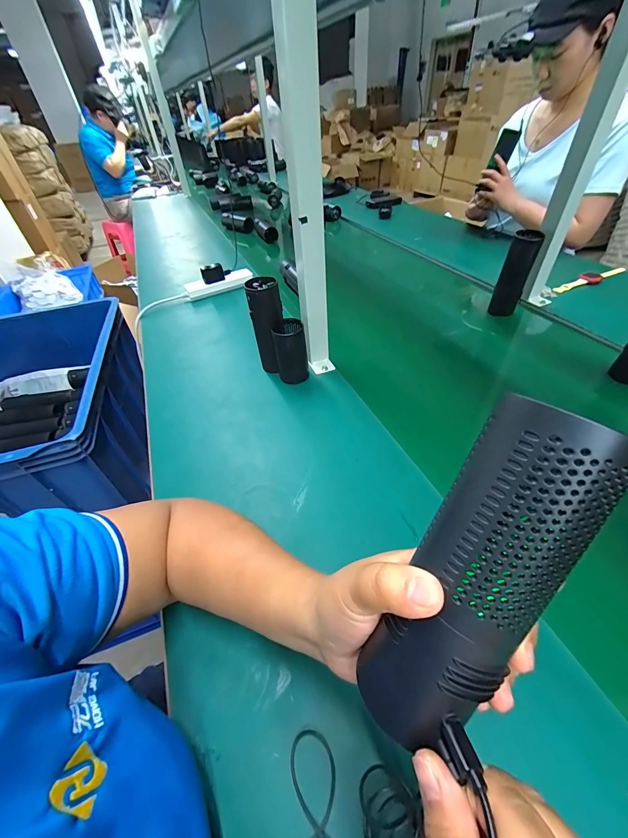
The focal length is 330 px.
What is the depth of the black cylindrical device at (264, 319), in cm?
58.3
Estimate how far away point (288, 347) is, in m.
0.557
